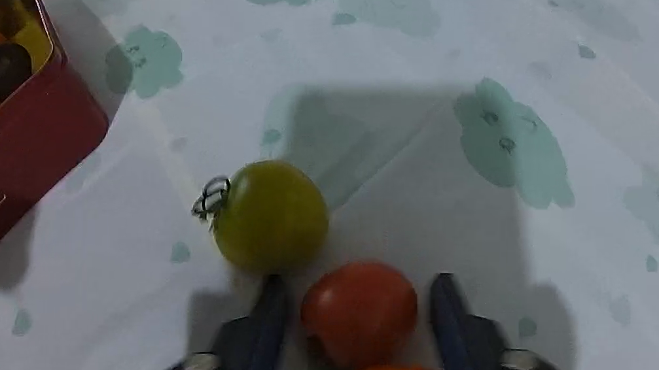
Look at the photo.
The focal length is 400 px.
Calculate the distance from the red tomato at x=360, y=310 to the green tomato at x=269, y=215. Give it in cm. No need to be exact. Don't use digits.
four centimetres
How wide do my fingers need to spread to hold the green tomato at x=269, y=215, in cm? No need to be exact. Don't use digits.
three centimetres
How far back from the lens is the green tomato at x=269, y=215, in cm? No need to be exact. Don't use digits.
eleven centimetres
